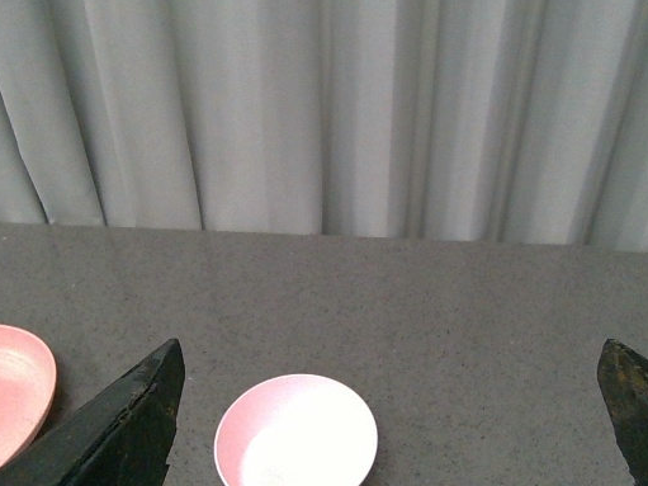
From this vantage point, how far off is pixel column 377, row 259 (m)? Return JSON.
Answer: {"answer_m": 0.664}
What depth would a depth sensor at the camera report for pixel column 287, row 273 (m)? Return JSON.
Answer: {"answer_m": 0.639}
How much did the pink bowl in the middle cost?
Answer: I can't tell its price from a photo.
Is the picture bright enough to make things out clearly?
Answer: Yes, the scene is evenly lit and the objects are easy to make out.
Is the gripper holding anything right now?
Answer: No, nothing between its jaws.
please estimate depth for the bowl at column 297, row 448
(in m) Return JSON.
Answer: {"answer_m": 0.420}
